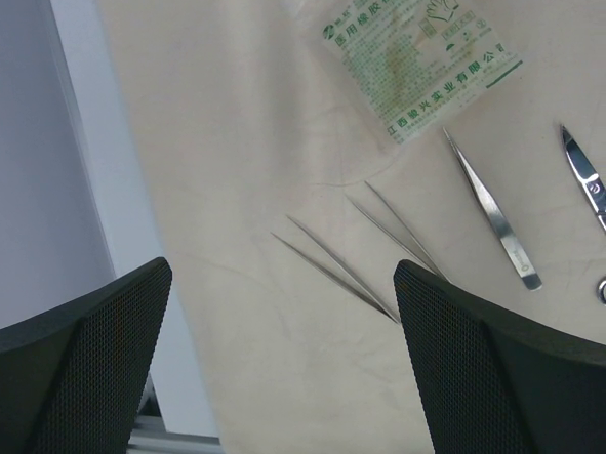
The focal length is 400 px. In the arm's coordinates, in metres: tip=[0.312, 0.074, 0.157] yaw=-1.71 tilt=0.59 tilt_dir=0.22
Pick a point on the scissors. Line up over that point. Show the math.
Scissors: pixel (589, 179)
Where the gripper would land: (330, 180)
Gap right in the picture: about 0.159 m
Gap up in the picture: about 0.010 m
Picture right, in the arm's axes = (cos(yaw), sin(yaw)) = (cos(-1.71), sin(-1.71)) = (-0.139, -0.990)
Picture up, in the arm's axes = (-sin(yaw), cos(yaw)) = (0.990, -0.139)
Move = gap right * picture right + gap up * picture up = 0.159 * (-0.139, -0.990) + 0.010 * (0.990, -0.139) = (-0.012, -0.159) m
Target = tip + move = (0.312, 0.074) + (-0.012, -0.159) = (0.300, -0.085) m
Length of the move = sqrt((-0.012)^2 + (-0.159)^2) = 0.159 m
Lined up before the move (within 0.02 m)? 0.159 >= 0.02, so no
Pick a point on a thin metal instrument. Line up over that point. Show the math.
Thin metal instrument: pixel (497, 220)
Where the gripper would land: (330, 180)
Gap right in the picture: about 0.112 m
Gap up in the picture: about -0.021 m
Picture right, in the arm's axes = (cos(yaw), sin(yaw)) = (cos(-1.71), sin(-1.71)) = (-0.139, -0.990)
Picture up, in the arm's axes = (-sin(yaw), cos(yaw)) = (0.990, -0.139)
Move = gap right * picture right + gap up * picture up = 0.112 * (-0.139, -0.990) + (-0.021) * (0.990, -0.139) = (-0.036, -0.108) m
Target = tip + move = (0.312, 0.074) + (-0.036, -0.108) = (0.276, -0.034) m
Length of the move = sqrt((-0.036)^2 + (-0.108)^2) = 0.114 m
Lined up before the move (within 0.02 m)? 0.114 >= 0.02, so no
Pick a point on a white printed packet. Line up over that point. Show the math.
White printed packet: pixel (399, 36)
Where the gripper would land: (330, 180)
Gap right in the picture: about 0.038 m
Gap up in the picture: about 0.090 m
Picture right, in the arm's axes = (cos(yaw), sin(yaw)) = (cos(-1.71), sin(-1.71)) = (-0.139, -0.990)
Picture up, in the arm's axes = (-sin(yaw), cos(yaw)) = (0.990, -0.139)
Move = gap right * picture right + gap up * picture up = 0.038 * (-0.139, -0.990) + 0.090 * (0.990, -0.139) = (0.084, -0.050) m
Target = tip + move = (0.312, 0.074) + (0.084, -0.050) = (0.396, 0.024) m
Length of the move = sqrt(0.084^2 + (-0.050)^2) = 0.098 m
Lined up before the move (within 0.02 m)? 0.098 >= 0.02, so no
